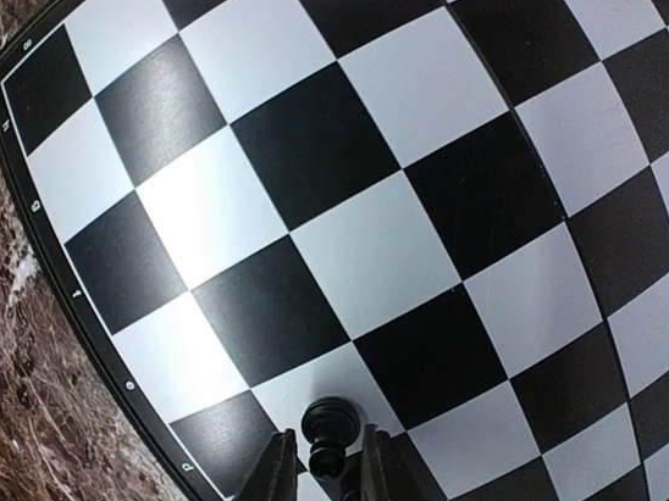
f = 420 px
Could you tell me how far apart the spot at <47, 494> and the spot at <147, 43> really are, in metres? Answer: 0.204 m
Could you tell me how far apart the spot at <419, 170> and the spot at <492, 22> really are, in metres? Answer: 0.044 m
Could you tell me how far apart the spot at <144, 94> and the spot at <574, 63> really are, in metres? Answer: 0.116 m
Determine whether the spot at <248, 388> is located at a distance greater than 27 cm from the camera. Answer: no
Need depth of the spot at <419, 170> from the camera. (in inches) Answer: 3.9 in
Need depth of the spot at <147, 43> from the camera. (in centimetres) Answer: 9.8 cm
